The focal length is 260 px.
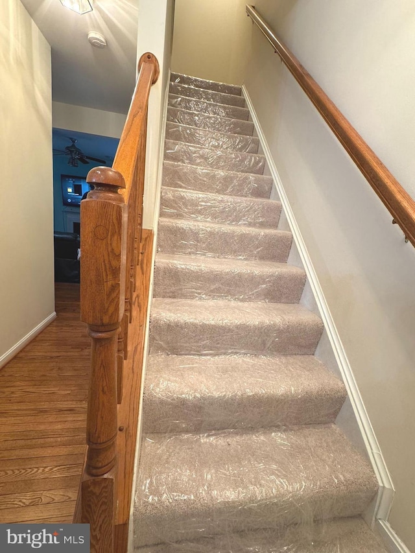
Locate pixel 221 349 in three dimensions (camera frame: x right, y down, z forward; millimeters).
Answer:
(66, 343, 1205)

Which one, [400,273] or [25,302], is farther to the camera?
[25,302]

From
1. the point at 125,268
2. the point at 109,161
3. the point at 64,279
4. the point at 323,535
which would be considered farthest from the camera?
the point at 109,161

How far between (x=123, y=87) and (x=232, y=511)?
11.4 feet

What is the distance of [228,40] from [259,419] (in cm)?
440

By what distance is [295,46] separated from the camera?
173 cm

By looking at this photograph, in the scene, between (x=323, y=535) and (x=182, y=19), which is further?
(x=182, y=19)

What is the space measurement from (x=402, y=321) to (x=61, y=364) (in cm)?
227

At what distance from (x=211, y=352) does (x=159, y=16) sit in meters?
1.64

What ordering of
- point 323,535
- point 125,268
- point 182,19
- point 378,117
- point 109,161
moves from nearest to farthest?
point 125,268, point 323,535, point 378,117, point 182,19, point 109,161

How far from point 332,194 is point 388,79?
47 centimetres

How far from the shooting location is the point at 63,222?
7.04 metres

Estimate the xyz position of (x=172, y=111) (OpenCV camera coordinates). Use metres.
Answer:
(-0.31, -1.48, 2.30)

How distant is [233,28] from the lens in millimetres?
3354

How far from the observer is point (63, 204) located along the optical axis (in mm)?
6793

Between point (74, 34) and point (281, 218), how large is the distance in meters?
2.17

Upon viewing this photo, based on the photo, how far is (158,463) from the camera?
2.79 feet

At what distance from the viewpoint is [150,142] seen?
135cm

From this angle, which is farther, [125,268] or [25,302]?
[25,302]

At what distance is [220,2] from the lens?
3.29m

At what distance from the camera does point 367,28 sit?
3.69 feet

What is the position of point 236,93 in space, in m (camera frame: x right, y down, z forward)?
(0.33, -2.10, 2.92)

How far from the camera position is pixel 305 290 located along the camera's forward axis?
4.78 feet
